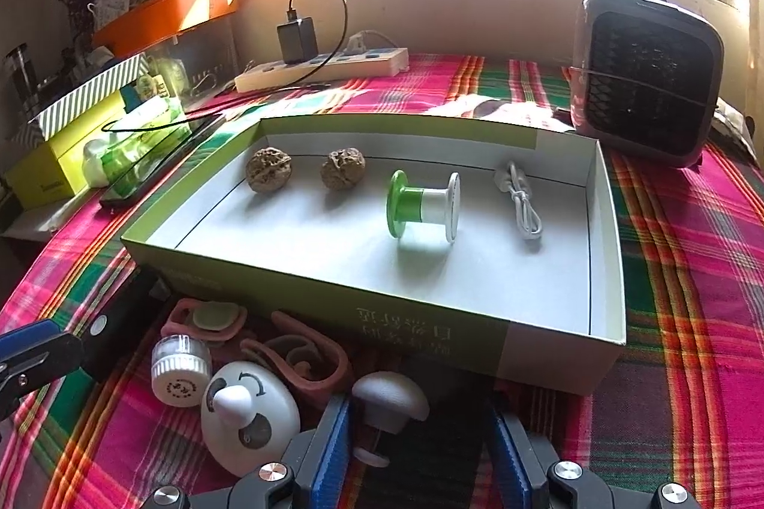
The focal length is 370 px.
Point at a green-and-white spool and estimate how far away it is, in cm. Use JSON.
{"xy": [423, 206], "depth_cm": 16.6}
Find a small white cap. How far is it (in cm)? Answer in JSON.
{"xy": [179, 371], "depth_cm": 11.6}
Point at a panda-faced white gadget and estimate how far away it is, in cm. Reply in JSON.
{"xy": [248, 422], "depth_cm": 10.7}
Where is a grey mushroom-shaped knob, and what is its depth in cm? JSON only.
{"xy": [390, 398], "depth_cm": 10.7}
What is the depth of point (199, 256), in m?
0.136
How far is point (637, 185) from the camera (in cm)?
21.3
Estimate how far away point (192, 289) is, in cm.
16.3
